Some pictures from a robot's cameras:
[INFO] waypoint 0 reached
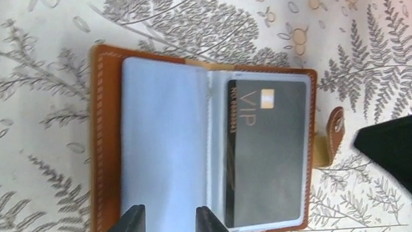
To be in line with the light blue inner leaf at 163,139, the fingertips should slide 0.4 cm left.
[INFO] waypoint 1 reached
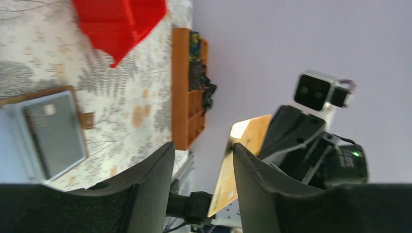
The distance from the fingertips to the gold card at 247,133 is 3.4 cm.
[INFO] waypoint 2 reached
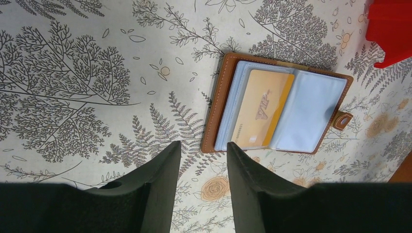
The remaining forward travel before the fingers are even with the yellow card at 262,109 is 6.2 cm.
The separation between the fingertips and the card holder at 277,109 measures 10.8 cm.
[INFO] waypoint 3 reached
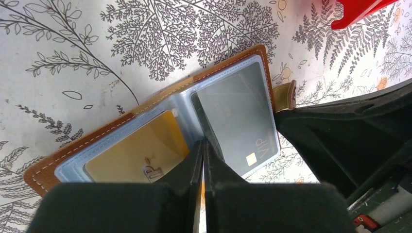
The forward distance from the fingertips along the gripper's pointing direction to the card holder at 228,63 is 3.7 cm.
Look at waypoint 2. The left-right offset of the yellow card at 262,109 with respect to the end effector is 5.9 cm right.
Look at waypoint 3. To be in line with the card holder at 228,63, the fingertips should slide 1.7 cm right.
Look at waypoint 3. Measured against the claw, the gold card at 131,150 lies left.
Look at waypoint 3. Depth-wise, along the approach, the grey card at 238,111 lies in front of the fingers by 1.8 cm.
